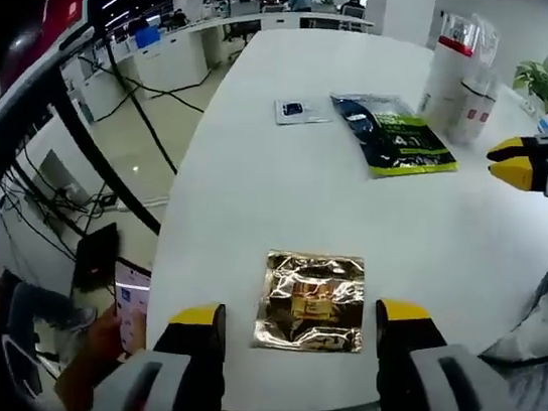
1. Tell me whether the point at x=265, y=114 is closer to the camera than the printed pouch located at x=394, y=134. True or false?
false
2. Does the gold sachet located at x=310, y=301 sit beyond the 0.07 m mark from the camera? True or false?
true
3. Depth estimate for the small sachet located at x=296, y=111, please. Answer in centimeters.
22.7 cm
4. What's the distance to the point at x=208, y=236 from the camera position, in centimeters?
14.5 cm
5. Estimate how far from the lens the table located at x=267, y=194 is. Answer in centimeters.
16.1 cm
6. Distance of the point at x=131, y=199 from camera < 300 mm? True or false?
false
